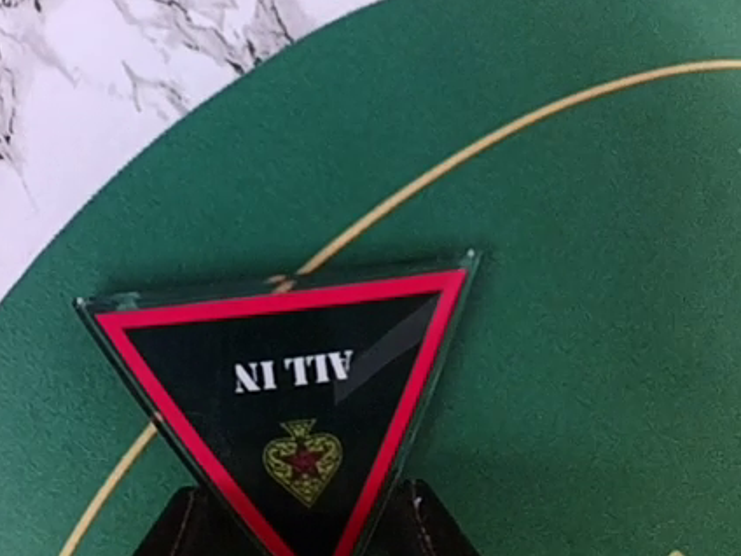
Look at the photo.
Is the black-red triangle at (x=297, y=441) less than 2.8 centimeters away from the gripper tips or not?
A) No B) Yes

B

